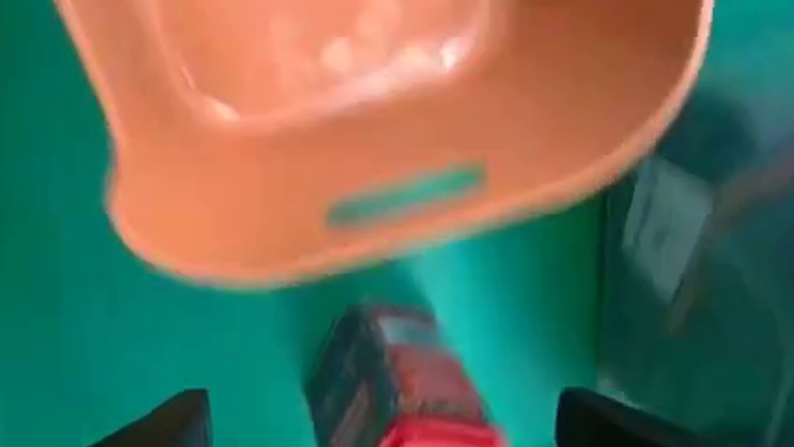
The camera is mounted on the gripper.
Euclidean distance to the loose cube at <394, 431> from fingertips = 8.7 cm
